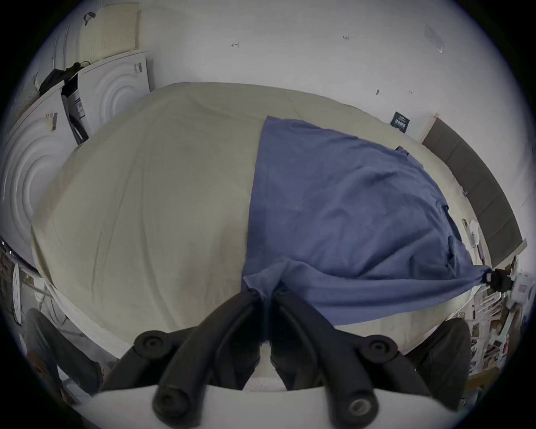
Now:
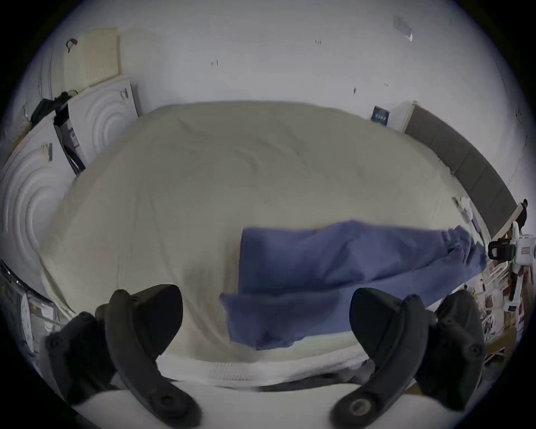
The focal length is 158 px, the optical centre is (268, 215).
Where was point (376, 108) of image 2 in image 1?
[397, 114]
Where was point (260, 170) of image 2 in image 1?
[270, 157]
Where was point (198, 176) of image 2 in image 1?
[199, 156]
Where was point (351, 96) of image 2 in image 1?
[373, 97]
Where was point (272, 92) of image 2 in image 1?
[292, 80]
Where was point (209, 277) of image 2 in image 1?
[194, 276]
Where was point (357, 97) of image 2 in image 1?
[379, 99]
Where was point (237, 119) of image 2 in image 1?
[252, 101]
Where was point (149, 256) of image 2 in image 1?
[132, 241]
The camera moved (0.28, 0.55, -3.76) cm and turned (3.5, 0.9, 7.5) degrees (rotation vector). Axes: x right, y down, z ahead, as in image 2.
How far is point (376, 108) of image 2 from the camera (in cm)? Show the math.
Match in image 1: (397, 114)
Lens distortion: too large to triangulate
Depth ~ 88.1 cm
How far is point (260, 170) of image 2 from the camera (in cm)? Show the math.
Match in image 1: (270, 157)
Lens distortion: small
Without the rotation = (270, 157) rotated by (-3.5, -0.9, -7.5) degrees = (261, 168)
Parallax in y = 168 - 170 = -2 px, too small to triangulate
Depth ~ 31.2 cm
